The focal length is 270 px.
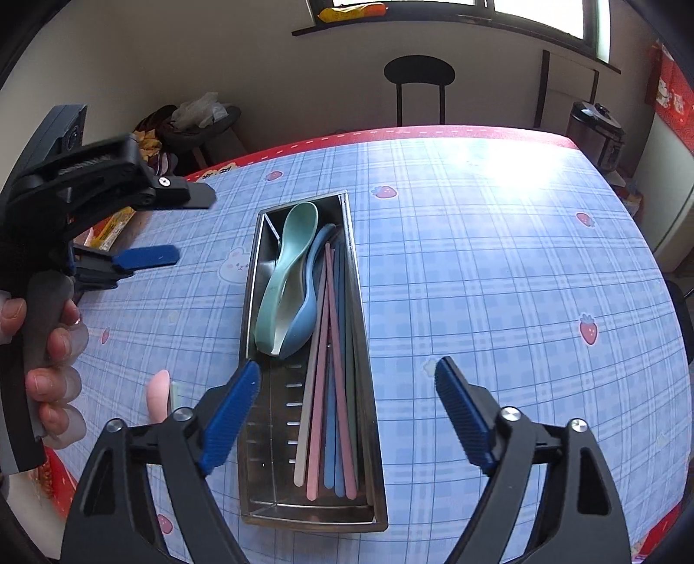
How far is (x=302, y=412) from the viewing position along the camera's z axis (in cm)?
19.0

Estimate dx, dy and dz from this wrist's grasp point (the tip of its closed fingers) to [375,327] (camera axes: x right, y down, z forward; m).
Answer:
(0.024, -0.005, 0.092)

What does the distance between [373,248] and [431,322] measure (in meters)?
0.096

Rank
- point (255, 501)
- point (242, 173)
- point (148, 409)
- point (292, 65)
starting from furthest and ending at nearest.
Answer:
point (292, 65) > point (242, 173) > point (148, 409) > point (255, 501)

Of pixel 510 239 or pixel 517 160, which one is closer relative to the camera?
pixel 510 239

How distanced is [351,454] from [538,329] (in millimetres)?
184

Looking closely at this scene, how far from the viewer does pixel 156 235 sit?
38.0 centimetres

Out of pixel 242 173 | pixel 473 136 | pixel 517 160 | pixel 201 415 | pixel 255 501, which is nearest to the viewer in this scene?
pixel 201 415

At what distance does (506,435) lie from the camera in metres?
0.061

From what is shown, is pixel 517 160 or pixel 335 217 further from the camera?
pixel 517 160

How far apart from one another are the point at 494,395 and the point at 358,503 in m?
0.131

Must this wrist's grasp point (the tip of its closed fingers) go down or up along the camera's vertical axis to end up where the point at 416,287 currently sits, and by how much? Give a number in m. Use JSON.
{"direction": "up", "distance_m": 0.038}

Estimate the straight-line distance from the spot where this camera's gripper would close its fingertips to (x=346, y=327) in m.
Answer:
0.090

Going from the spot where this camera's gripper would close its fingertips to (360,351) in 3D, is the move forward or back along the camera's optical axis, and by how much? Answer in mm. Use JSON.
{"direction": "forward", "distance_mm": 41}

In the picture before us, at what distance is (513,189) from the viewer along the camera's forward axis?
0.272 m

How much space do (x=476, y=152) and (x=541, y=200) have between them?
12.4 cm

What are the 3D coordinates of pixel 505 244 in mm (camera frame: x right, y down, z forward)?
(164, -45, 235)

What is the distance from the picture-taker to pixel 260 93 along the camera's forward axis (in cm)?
87.9

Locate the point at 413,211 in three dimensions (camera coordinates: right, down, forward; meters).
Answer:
(0.075, -0.085, 0.280)

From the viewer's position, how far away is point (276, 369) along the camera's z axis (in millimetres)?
216

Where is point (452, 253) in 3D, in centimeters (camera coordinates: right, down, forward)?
(10.4, -3.5, 24.3)

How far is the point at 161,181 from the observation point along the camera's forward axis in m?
0.109

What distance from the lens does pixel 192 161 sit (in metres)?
0.869

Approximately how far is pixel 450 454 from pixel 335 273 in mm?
183

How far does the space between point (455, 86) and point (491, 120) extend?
0.252m

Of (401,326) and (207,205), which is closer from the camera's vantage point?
(207,205)

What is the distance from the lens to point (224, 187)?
396 mm
